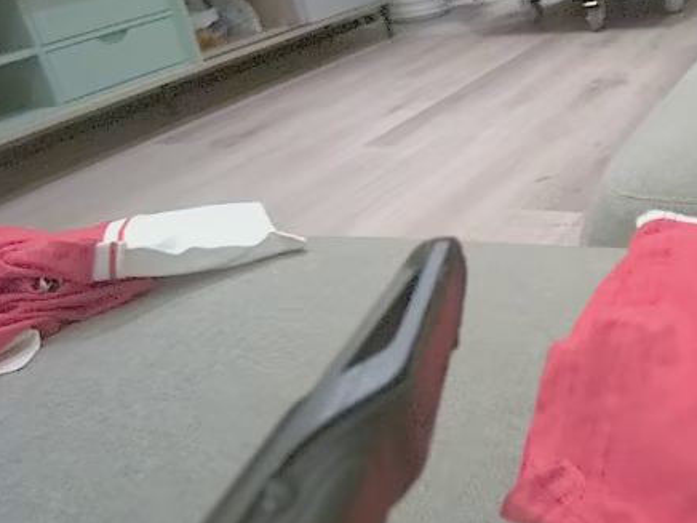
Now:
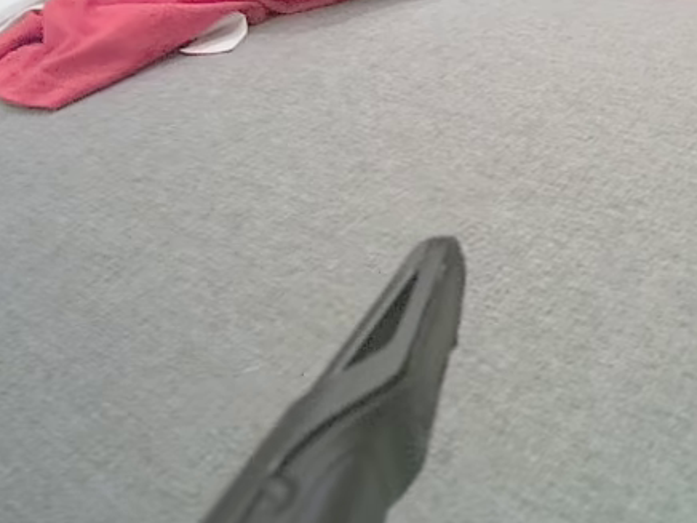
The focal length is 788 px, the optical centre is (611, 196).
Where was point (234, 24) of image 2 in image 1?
[27, 341]
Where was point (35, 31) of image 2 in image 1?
out of view
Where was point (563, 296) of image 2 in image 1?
out of view
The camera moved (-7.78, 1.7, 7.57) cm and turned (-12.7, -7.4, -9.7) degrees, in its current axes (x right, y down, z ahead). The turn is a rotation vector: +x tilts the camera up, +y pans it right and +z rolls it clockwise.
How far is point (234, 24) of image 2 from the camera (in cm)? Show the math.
Same point in image 1: (27, 341)
Lens distortion: too large to triangulate
Depth ≈ 41.3 cm
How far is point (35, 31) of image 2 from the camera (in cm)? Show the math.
Same point in image 1: out of view, so can't triangulate
Depth ≈ 40.5 cm
